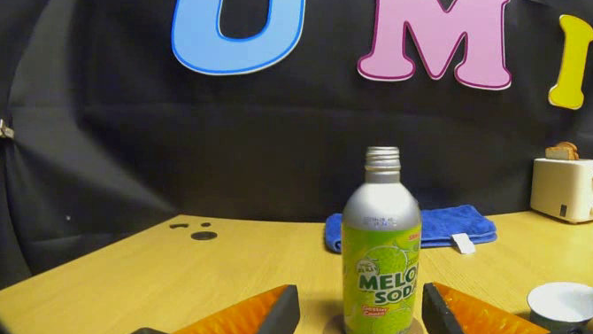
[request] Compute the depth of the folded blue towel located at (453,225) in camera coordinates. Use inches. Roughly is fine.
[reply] ~15 in
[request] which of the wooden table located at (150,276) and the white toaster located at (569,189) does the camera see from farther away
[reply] the white toaster
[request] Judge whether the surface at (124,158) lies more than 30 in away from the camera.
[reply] no
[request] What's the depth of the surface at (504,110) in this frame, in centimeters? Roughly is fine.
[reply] ~42 cm
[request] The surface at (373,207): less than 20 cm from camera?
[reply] yes
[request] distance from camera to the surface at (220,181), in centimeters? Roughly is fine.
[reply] ~48 cm
